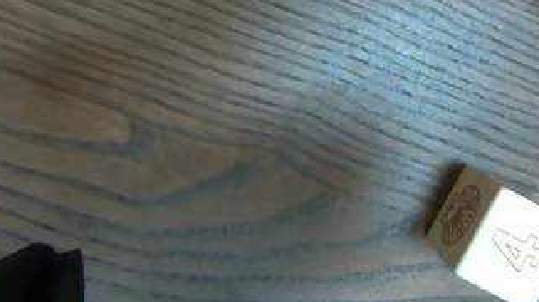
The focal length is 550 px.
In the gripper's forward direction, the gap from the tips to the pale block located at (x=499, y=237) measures 6 cm.
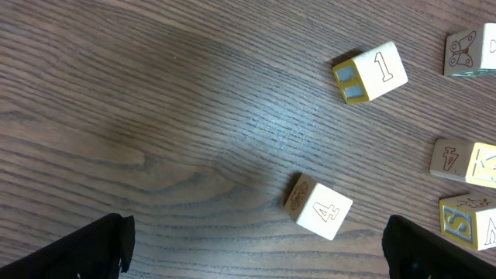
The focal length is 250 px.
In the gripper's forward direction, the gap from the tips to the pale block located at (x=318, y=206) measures 6 cm.
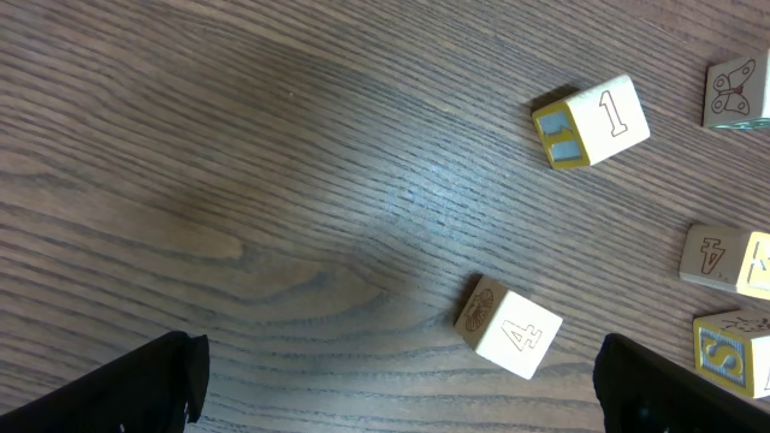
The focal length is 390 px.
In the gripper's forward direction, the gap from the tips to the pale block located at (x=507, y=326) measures 6 cm.
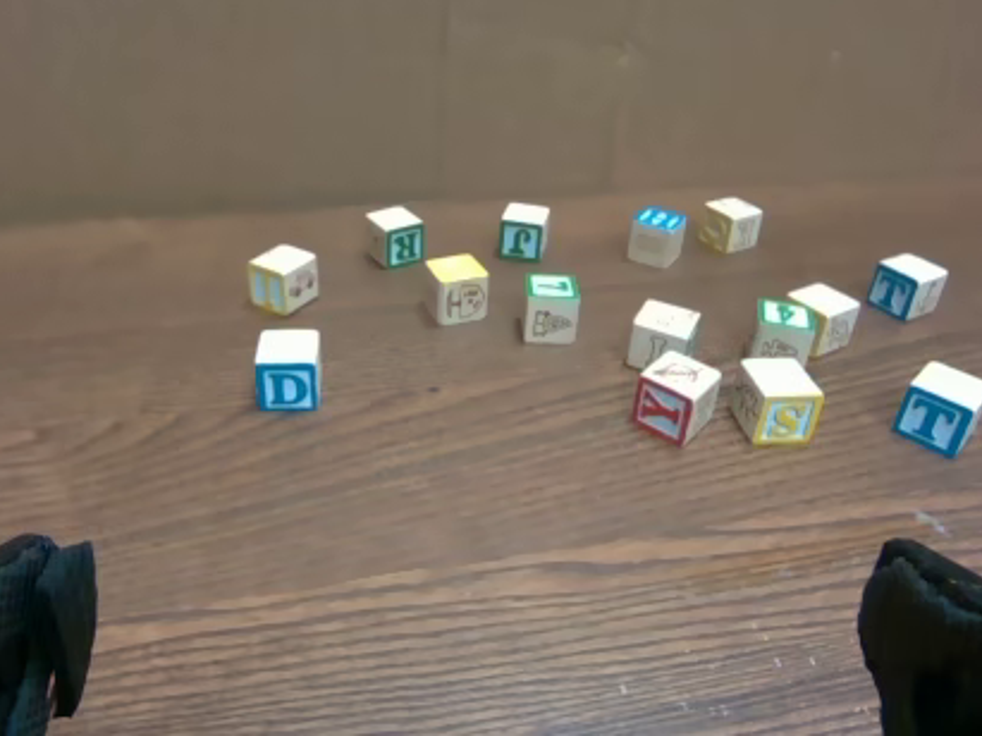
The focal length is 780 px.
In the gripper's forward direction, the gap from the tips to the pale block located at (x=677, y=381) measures 25 cm.
